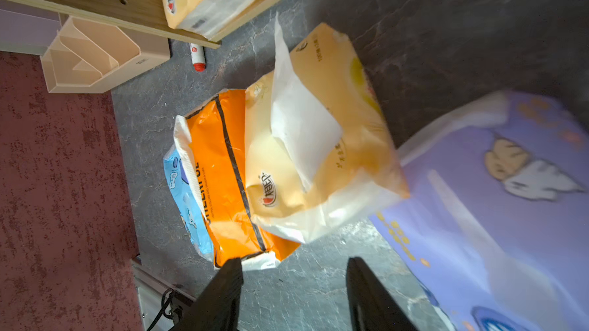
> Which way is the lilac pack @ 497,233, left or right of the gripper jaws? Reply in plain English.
To grasp the lilac pack @ 497,233, the jaws have to slide right.
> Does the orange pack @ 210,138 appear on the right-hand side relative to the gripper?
No.
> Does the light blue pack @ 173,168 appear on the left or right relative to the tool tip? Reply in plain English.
For alignment with the light blue pack @ 173,168, the direction of travel is left.
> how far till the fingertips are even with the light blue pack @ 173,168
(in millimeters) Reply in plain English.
Counting only the direction the gripper points, the light blue pack @ 173,168 is ahead of the jaw tips by 199 mm.
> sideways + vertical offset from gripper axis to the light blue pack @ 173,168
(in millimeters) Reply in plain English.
Aligning the claw with the light blue pack @ 173,168 in the gripper's own frame takes 166 mm left and 76 mm down.
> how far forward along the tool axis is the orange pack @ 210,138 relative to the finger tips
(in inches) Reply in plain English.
Depth-wise, along the approach, the orange pack @ 210,138 lies in front of the fingers by 4.5 in.
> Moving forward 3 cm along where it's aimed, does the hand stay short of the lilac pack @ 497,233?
No.
